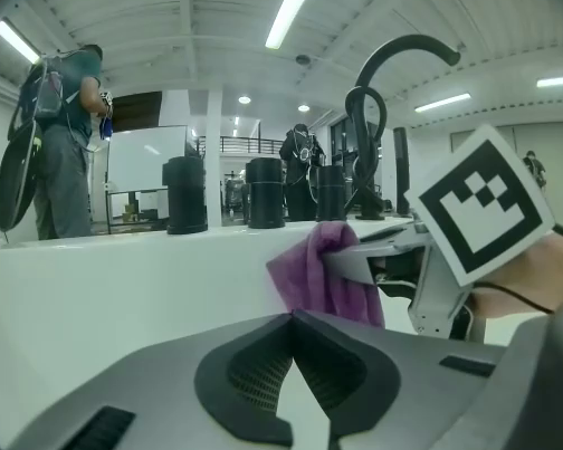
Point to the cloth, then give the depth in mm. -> column 314, row 276, 175 millimetres
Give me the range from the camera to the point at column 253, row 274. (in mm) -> Seen from the camera, the point at column 253, row 274 lies at a depth of 189 millimetres.
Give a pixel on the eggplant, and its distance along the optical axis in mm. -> I can't tell, because I don't see any eggplant.
